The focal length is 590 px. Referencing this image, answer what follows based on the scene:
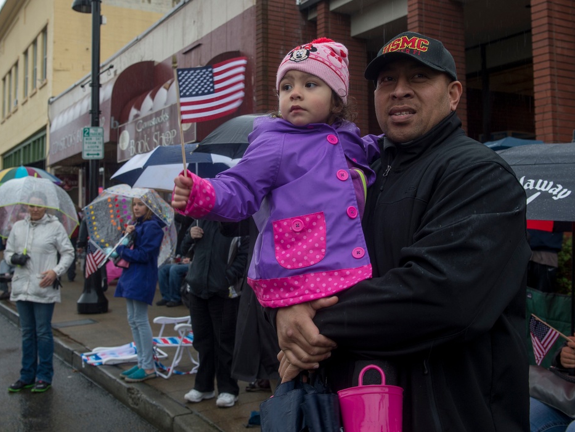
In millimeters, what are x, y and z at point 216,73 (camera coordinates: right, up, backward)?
(-743, 1496, -6206)

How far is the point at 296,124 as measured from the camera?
2086 mm

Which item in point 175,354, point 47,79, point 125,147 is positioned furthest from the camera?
point 47,79

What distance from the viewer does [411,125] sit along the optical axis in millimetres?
1953

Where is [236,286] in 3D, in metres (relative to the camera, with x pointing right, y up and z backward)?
(-0.50, -0.68, -5.75)

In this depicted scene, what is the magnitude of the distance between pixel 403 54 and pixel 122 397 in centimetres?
542

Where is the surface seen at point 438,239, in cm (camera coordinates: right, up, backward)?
(41, -6, -162)

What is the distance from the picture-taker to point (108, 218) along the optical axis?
746cm

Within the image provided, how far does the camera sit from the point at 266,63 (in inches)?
417

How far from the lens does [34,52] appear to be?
2722 cm

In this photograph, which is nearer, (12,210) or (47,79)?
(12,210)

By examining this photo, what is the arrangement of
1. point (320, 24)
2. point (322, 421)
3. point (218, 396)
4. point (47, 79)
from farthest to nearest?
point (47, 79), point (320, 24), point (218, 396), point (322, 421)

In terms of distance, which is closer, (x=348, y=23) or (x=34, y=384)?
(x=34, y=384)

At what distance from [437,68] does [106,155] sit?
63.4 feet

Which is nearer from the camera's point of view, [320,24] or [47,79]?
[320,24]

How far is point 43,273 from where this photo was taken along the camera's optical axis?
646cm

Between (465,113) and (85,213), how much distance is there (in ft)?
18.6

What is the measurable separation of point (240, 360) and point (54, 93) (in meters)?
21.3

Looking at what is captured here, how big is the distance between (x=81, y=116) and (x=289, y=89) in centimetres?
1750

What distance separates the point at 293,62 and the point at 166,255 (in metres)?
5.64

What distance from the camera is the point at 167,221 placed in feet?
22.4

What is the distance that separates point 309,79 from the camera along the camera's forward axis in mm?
2164

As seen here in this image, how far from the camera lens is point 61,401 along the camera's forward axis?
6.20 m
